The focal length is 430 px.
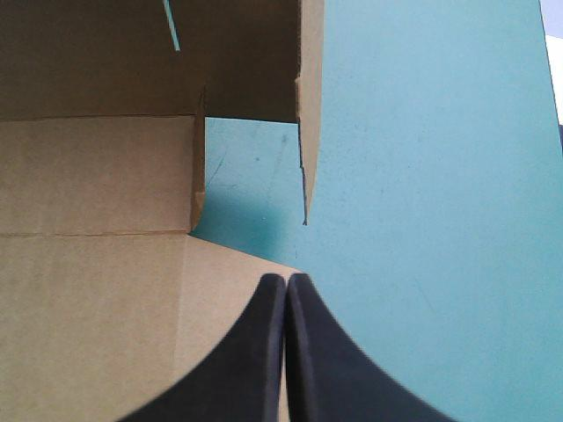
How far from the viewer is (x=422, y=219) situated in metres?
0.426

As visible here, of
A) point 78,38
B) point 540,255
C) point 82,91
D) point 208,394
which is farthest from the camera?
point 540,255

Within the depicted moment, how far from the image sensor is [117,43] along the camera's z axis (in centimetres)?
28.0

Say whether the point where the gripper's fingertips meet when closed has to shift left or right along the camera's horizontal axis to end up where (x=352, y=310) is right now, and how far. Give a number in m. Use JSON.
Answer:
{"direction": "right", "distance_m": 0.060}

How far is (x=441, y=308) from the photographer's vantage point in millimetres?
388

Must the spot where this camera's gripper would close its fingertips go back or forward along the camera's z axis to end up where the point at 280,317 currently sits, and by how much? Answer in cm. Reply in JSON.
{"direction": "back", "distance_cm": 2.7}

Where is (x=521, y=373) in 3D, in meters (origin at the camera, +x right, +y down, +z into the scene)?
(0.205, 0.156, 0.374)

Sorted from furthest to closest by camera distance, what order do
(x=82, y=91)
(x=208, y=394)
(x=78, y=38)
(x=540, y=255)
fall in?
(x=540, y=255)
(x=82, y=91)
(x=78, y=38)
(x=208, y=394)

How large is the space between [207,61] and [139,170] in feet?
0.440

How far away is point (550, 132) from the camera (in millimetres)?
502

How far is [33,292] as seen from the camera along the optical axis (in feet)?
1.114

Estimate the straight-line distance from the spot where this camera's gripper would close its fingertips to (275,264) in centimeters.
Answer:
26.1

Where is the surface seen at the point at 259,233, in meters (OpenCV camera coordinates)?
(-0.020, 0.039, 0.393)

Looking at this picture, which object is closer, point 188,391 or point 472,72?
point 188,391

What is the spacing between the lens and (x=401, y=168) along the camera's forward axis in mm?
449

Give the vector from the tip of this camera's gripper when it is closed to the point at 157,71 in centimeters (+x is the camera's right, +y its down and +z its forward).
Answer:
(-9.0, -11.8, 19.2)

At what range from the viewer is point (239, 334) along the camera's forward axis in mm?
86

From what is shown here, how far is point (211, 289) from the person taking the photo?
1.186 feet

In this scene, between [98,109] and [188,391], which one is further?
[98,109]

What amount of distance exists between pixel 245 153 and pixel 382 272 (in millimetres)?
172

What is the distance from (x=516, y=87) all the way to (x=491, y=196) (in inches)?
6.49

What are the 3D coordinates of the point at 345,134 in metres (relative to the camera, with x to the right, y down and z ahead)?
(0.068, -0.058, 0.457)

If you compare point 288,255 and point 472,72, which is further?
point 472,72

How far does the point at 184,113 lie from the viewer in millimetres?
389

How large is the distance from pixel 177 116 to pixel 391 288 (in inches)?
9.70

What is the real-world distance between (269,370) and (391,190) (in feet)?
1.245

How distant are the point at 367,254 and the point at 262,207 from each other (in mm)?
106
